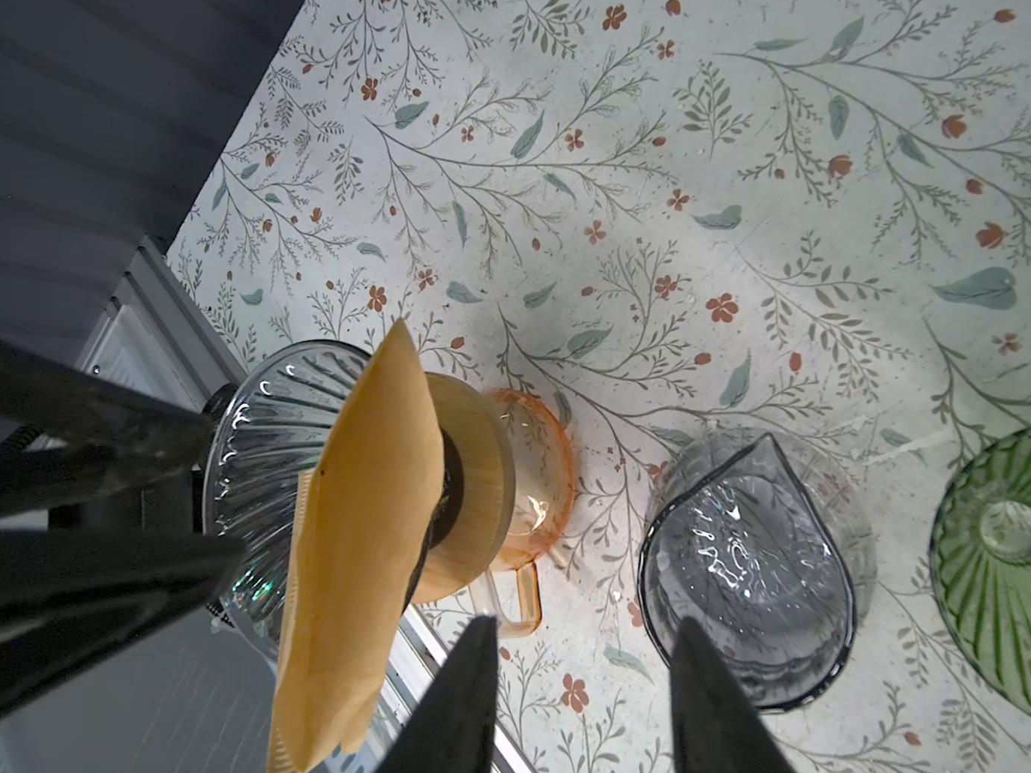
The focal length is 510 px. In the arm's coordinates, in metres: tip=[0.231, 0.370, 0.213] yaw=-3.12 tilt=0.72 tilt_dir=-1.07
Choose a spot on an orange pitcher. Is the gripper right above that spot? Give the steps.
Orange pitcher: at (537, 464)
Going straight down, the gripper lands at: (715, 510)
Error right in the image ≈ -0.105 m
Error up in the image ≈ 0.022 m
Image right, in the arm's axes = (cos(yaw), sin(yaw)) = (cos(-3.12), sin(-3.12)) = (-1.000, -0.022)
Image up, in the arm's axes = (-sin(yaw), cos(yaw)) = (0.022, -1.000)
Move = error right × image right + error up × image up = -0.105 × (-1.000, -0.022) + 0.022 × (0.022, -1.000) = (0.105, -0.020) m
Goal = tip + move = (0.231, 0.370) + (0.105, -0.020) = (0.336, 0.350) m
Distance to move = √(0.105² + (-0.020)²) = 0.107 m
Lined up (within 0.02 m)? 0.107 ≥ 0.02, so no
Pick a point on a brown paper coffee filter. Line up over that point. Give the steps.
Brown paper coffee filter: at (358, 526)
Going straight down, the gripper lands at: (715, 510)
Error right in the image ≈ -0.077 m
Error up in the image ≈ 0.013 m, after correcting for the viewing angle (in raw pixels, the point is below the landing spot)
Image right, in the arm's axes = (cos(yaw), sin(yaw)) = (cos(-3.12), sin(-3.12)) = (-1.000, -0.022)
Image up, in the arm's axes = (-sin(yaw), cos(yaw)) = (0.022, -1.000)
Move = error right × image right + error up × image up = -0.077 × (-1.000, -0.022) + 0.013 × (0.022, -1.000) = (0.077, -0.011) m
Goal = tip + move = (0.231, 0.370) + (0.077, -0.011) = (0.308, 0.359) m
Distance to move = √(0.077² + (-0.011)²) = 0.078 m
Already lined up (within 0.02 m)? 0.078 ≥ 0.02, so no
